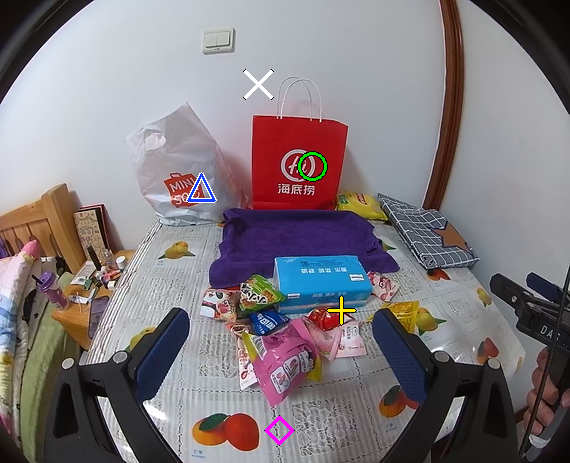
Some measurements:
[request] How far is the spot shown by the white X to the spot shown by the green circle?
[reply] 0.286 m
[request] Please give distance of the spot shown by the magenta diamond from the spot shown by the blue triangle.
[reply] 0.495 m
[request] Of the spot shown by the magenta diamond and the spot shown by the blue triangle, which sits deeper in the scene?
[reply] the spot shown by the blue triangle
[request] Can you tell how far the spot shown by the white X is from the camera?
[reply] 0.477 m
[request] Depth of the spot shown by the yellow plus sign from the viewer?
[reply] 0.359 m
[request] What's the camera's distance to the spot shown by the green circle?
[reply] 0.509 m
